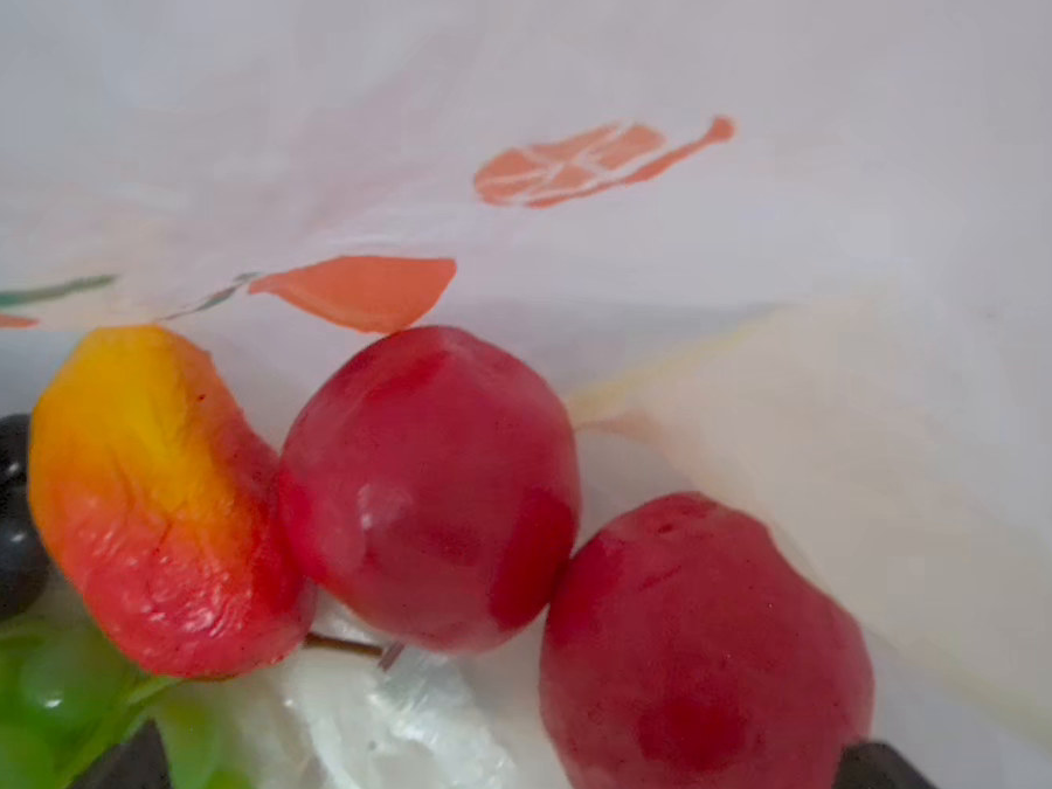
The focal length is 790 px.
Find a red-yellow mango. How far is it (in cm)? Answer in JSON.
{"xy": [158, 507], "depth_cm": 15.5}
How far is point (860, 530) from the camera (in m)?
0.194
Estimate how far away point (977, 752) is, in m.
0.174
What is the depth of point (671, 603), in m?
0.144
